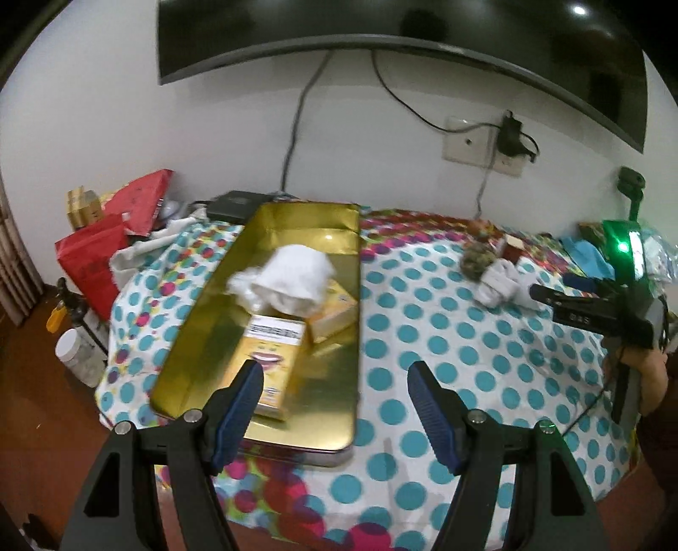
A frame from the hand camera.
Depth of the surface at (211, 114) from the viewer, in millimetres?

Maybe 396 millimetres.

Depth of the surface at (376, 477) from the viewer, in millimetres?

Maybe 160 millimetres.

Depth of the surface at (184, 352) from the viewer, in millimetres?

Maybe 203 millimetres.

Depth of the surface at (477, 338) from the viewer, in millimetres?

Maybe 255 millimetres.

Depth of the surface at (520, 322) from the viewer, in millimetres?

Maybe 268 millimetres.

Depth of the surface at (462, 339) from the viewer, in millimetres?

Maybe 257 millimetres.

